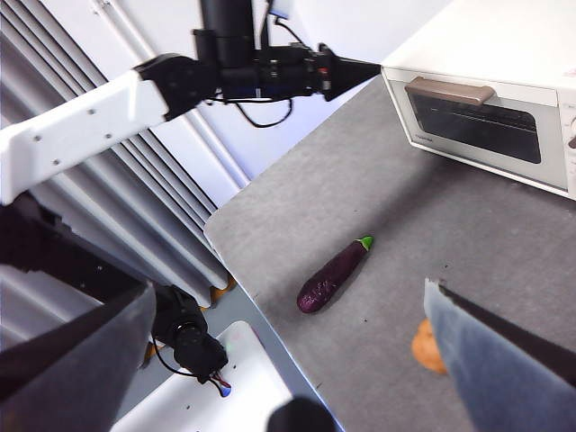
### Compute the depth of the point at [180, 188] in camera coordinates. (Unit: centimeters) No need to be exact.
153 centimeters.

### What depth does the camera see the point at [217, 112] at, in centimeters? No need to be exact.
Roughly 147 centimeters from the viewpoint.

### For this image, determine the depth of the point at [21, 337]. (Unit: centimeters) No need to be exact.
Somewhere near 156 centimeters.

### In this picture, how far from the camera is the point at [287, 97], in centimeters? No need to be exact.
51 centimeters, roughly.

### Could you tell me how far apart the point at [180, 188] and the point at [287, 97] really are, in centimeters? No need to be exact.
About 111 centimeters, straight-line.

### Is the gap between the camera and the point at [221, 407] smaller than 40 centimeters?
No.

